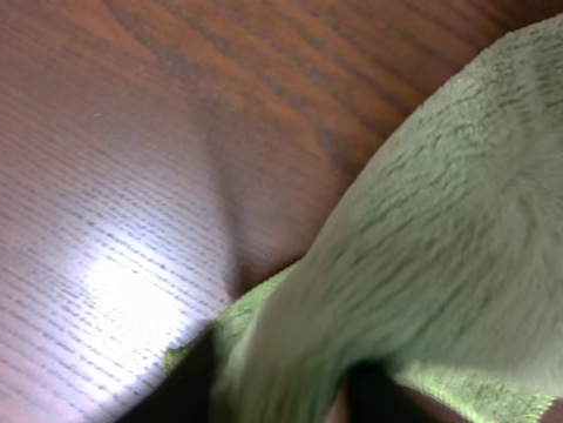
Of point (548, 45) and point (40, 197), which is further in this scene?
point (40, 197)

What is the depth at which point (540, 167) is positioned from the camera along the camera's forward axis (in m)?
0.15

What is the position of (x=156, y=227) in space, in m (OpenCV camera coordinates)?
(-0.059, 0.007, 0.178)

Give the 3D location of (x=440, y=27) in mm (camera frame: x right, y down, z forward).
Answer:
(69, -80, 164)

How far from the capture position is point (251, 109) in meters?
0.17

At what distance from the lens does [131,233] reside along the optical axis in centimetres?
17.9

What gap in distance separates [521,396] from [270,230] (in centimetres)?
13.1

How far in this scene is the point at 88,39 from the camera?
0.555 ft

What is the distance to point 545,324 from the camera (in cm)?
16.0

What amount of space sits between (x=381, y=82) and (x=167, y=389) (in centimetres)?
15.0

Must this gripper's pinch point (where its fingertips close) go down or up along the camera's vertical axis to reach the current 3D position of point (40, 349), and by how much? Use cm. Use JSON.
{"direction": "down", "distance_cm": 3.4}

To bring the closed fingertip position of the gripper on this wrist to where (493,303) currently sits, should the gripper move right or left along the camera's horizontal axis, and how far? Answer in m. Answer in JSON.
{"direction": "right", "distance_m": 0.088}

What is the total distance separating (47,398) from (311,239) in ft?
0.51

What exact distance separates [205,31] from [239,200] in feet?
0.25

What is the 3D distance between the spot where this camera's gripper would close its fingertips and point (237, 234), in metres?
0.09

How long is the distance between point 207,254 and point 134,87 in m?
0.08

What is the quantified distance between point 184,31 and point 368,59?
82 mm

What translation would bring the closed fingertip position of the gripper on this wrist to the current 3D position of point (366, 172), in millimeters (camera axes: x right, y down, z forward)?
(38, -52, 71)

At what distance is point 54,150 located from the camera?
0.17 metres

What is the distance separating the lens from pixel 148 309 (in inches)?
7.21

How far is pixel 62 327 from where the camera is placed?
0.609 ft

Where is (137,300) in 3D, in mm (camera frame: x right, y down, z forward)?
(-69, 43, 183)

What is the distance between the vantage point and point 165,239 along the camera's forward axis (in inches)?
7.04

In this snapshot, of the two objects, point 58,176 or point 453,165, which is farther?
point 58,176
